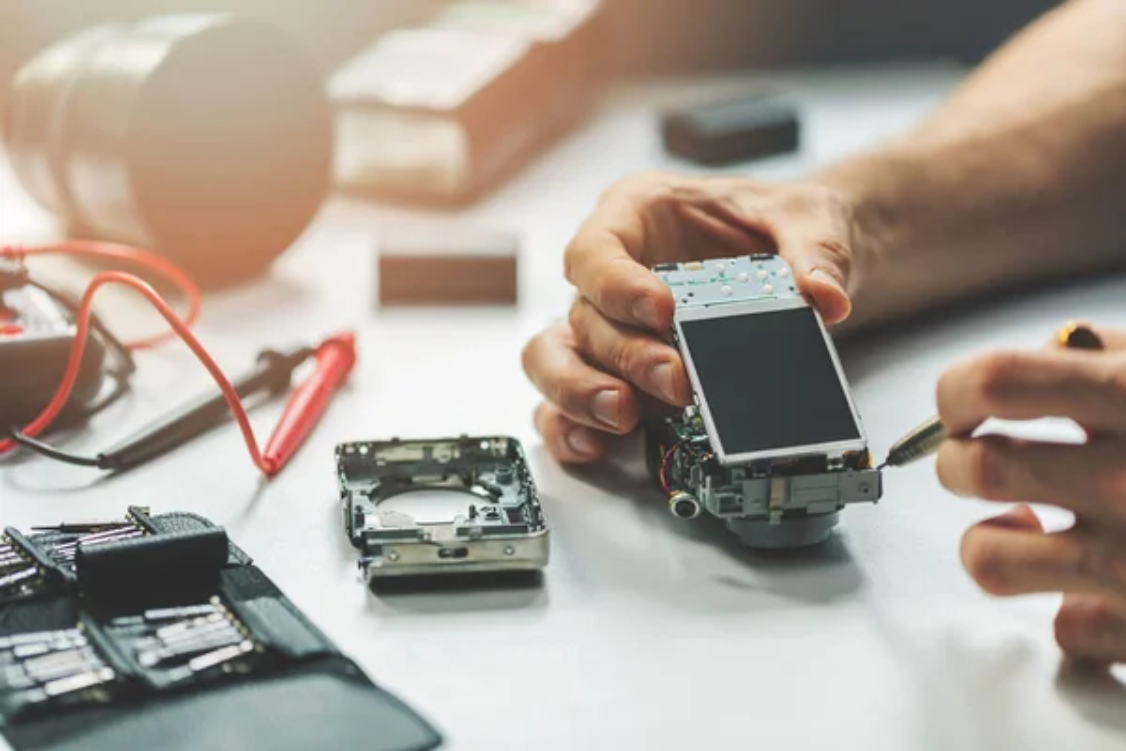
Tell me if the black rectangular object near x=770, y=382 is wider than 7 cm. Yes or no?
no
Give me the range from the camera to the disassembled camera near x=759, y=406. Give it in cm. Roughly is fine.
74 cm
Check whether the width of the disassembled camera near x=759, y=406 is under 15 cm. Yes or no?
yes
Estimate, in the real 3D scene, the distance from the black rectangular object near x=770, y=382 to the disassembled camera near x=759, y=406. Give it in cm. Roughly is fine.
1 cm
